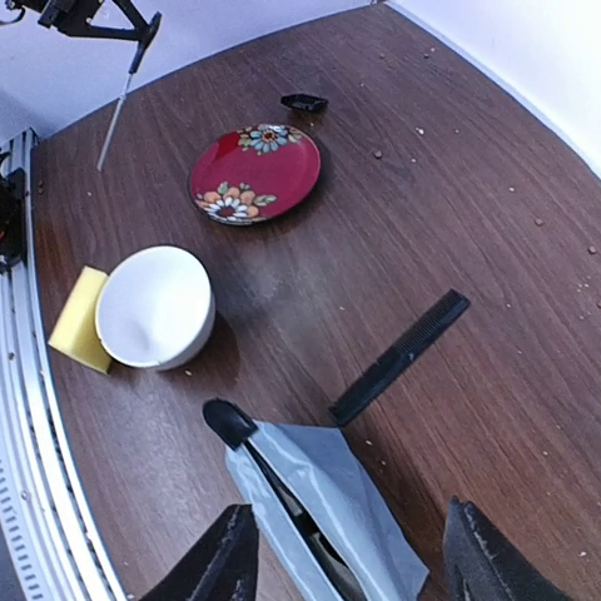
Which side of the image, right or left, is farther from the white bowl at (x=154, y=316)? Return JSON.
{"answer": "right"}
Which side of centre, right or left, is the only one the black comb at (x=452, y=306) is present in? Return JSON.
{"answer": "right"}
Suppose two grippers wait at opposite side edges of the image. Which one, left or right, has the longer reach to the black comb? Return JSON.
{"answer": "left"}
Suppose a sheet of paper hides the photo's left half. Would most of the white bowl at (x=154, y=316) be hidden? Return JSON.
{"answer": "yes"}
